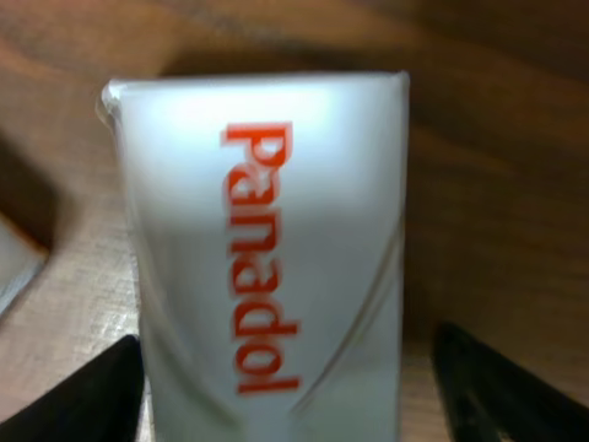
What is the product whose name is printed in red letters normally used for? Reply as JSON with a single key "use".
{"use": "relieving pain and fever"}
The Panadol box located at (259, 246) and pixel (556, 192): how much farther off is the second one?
About 2.3 centimetres further away.
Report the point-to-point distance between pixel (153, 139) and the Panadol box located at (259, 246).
Somewhere around 2.5 centimetres.
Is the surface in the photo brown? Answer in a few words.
Yes, it is brown.
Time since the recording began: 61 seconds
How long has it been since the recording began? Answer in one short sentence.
It has been 61 seconds since the recording began.
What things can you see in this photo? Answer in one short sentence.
There is a pale Panadol box on a brown wooden surface, part of a whitish object at the left edge, and two dark gripper fingers at the bottom.
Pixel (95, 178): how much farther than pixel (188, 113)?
Pixel (95, 178) is 2.4 centimetres farther back.
